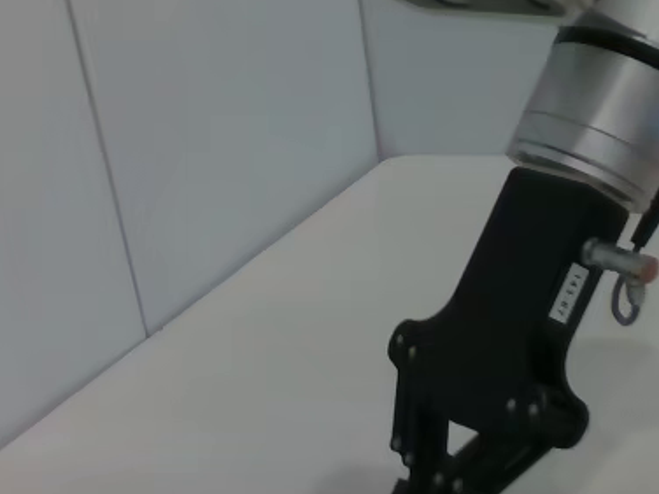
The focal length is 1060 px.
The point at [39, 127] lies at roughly 0.599 m from the camera.
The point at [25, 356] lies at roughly 0.599 m from the camera.
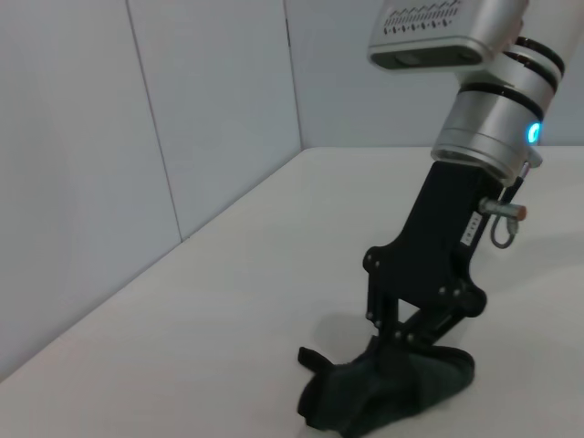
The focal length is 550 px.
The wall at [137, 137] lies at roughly 0.606 m from the camera.
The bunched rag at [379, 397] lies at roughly 0.362 m from the camera.
